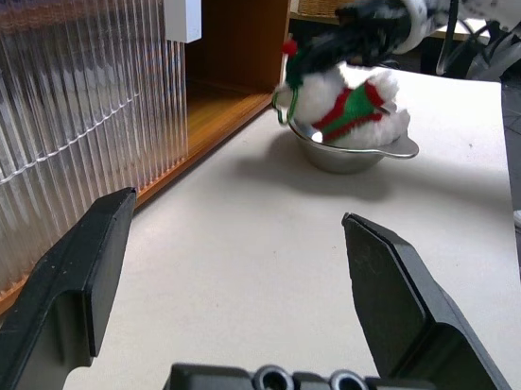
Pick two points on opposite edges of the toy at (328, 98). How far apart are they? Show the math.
True span ~ 12.9 cm
Edge pixels: (282, 84), (408, 123)
Apparent span = sqrt((408 - 282)**2 + (123 - 84)**2) = 132 px
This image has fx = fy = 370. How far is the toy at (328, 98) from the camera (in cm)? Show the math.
Depth = focal length * true span / apparent span = 370 * 12.9 / 132 = 36.2 cm
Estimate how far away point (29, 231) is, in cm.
23.0
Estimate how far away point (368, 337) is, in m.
0.091
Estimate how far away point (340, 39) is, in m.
0.332
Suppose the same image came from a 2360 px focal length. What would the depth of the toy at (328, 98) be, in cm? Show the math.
Depth = focal length * true span / apparent span = 2360 * 12.9 / 132 = 230.6 cm
